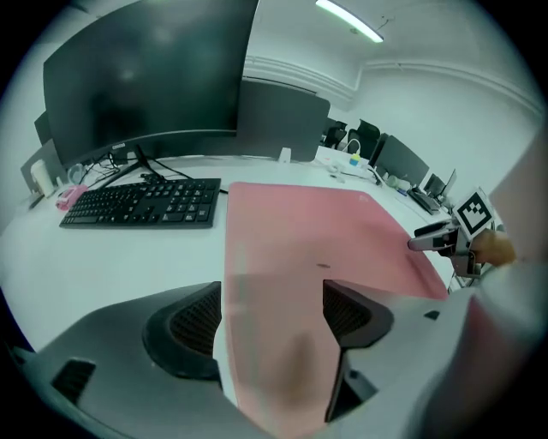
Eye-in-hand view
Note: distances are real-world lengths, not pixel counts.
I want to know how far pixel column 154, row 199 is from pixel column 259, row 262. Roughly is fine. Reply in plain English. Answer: It comes to 8 inches.
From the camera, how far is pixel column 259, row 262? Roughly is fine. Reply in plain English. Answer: Pixel column 259, row 262 sits about 6 inches away.
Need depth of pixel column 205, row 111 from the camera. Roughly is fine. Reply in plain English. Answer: Maybe 8 inches.
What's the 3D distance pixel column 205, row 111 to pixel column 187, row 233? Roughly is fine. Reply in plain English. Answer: My estimate is 10 inches.
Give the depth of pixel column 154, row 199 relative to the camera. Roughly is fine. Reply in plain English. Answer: Estimated at 7 inches.
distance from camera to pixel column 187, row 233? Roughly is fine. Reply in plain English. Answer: Roughly 7 inches.
